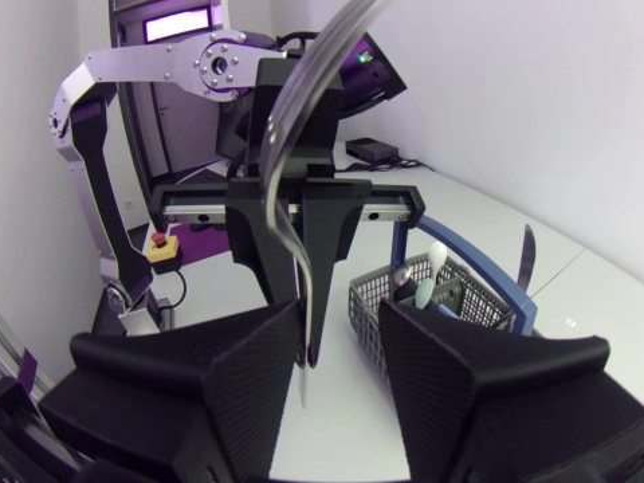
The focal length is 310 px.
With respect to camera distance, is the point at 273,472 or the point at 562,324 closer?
the point at 273,472

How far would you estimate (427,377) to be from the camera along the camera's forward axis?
2.18 inches

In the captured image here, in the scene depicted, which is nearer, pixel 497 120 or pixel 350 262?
pixel 350 262

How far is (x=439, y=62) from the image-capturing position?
798 millimetres

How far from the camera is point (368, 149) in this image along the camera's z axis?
113.8cm

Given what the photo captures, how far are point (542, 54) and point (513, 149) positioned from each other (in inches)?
11.05

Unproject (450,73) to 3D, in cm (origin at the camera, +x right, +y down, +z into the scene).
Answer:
(39.0, -52.0, 77.8)

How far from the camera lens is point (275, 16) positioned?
2.03 metres

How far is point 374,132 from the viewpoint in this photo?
1.31m

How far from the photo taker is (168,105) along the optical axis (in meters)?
3.67

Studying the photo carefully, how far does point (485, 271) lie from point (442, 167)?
2.787ft

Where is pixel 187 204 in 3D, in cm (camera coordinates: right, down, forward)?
(-7.7, -2.0, 16.0)

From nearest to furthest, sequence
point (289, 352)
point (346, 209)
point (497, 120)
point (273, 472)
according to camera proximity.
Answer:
point (289, 352) < point (346, 209) < point (273, 472) < point (497, 120)

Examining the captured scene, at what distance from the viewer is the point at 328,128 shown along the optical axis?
150 millimetres

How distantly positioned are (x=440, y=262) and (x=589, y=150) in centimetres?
48.7

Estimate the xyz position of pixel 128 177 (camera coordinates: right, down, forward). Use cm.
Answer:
(-183.4, -56.7, 240.7)

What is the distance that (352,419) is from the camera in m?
0.34

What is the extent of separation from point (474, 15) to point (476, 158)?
44.2 cm

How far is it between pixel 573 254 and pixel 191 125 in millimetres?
4565

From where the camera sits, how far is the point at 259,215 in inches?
5.53

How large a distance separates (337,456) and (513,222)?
2.220ft

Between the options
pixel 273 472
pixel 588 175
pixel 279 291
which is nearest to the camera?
pixel 279 291

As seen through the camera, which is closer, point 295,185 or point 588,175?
point 295,185
